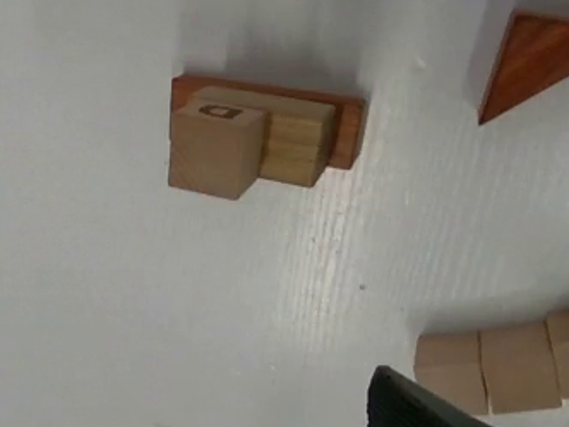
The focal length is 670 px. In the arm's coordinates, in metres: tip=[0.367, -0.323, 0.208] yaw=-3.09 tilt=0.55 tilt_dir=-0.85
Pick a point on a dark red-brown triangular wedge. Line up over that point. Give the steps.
Dark red-brown triangular wedge: pixel (544, 48)
Spot straight below the gripper: (334, 171)
Gap right in the image ≈ 0.075 m
Gap up in the image ≈ 0.058 m
Image right, in the arm's axes = (cos(yaw), sin(yaw)) = (cos(-3.09), sin(-3.09)) = (-0.999, -0.052)
Image up, in the arm's axes = (-sin(yaw), cos(yaw)) = (0.052, -0.999)
Move = gap right · image right + gap up · image up = 0.075 · (-0.999, -0.052) + 0.058 · (0.052, -0.999) = (-0.072, -0.062) m
Target = tip + move = (0.367, -0.323) + (-0.072, -0.062) = (0.295, -0.385) m
Length of the move = √((-0.072)² + (-0.062)²) = 0.095 m
Lined up before moving (within 0.02 m)? 0.095 ≥ 0.02, so no
